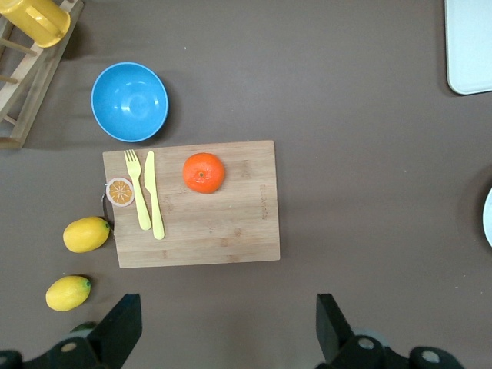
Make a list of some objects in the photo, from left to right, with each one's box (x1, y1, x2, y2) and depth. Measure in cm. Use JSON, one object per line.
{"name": "yellow mug", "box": [0, 0, 71, 48], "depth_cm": 45.4}
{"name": "wooden rack", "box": [0, 0, 84, 148], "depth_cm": 55.3}
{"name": "yellow lemon", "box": [45, 275, 91, 311], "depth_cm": 57.9}
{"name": "yellow lemon", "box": [63, 217, 110, 253], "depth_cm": 56.1}
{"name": "blue bowl", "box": [91, 62, 168, 142], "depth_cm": 55.3}
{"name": "wooden cutting board", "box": [103, 141, 280, 268], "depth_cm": 58.6}
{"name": "orange slice", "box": [106, 178, 135, 207], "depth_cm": 57.7}
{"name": "yellow fork", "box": [125, 150, 151, 230], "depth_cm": 56.8}
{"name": "yellow knife", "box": [144, 151, 165, 240], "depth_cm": 57.1}
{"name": "orange tangerine", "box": [182, 152, 225, 194], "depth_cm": 51.5}
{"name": "white plate", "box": [445, 0, 492, 95], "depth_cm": 52.5}

